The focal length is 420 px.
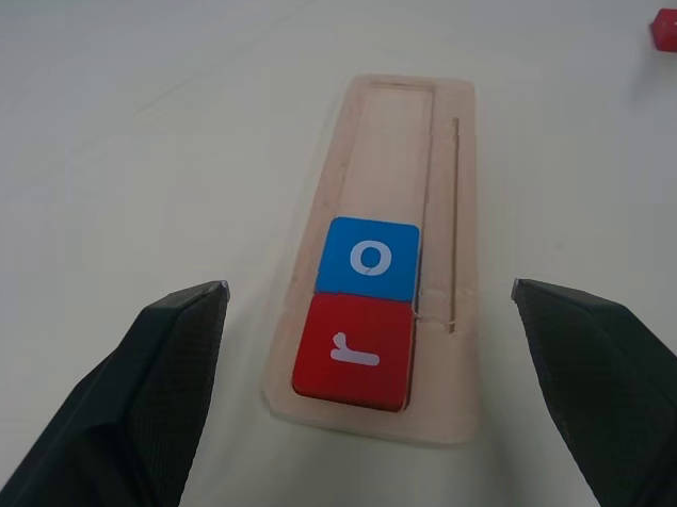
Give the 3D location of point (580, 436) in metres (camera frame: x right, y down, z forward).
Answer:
(0.044, 0.033, 0.075)

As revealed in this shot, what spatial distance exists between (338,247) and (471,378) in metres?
0.053

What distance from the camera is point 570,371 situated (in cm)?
7.9

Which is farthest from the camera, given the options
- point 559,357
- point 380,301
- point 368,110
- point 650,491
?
point 368,110

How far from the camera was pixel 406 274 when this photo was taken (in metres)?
0.123

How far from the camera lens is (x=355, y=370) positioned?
4.24 inches

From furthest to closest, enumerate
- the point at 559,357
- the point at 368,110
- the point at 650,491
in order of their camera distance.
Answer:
1. the point at 368,110
2. the point at 559,357
3. the point at 650,491

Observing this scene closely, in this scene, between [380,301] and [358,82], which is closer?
[380,301]

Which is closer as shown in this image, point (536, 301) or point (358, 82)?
point (536, 301)

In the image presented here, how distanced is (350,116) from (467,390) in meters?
0.126

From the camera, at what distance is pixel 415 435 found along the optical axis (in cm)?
10.4

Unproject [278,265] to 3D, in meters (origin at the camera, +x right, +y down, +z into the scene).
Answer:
(-0.020, 0.004, 0.148)

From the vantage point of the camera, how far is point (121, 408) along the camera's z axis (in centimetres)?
5.9

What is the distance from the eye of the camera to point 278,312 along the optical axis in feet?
0.436

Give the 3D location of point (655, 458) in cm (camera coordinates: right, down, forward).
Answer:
(4.5, 2.9, 5.9)

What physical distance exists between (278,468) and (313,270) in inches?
2.37

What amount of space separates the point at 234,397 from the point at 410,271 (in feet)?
0.201

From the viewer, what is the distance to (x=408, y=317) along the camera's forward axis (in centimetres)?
11.6

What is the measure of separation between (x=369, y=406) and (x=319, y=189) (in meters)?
0.087

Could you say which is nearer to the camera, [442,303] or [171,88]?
[442,303]

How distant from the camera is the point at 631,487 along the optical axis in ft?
0.209

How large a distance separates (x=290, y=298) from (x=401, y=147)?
79 mm

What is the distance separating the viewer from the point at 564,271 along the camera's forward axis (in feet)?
0.456
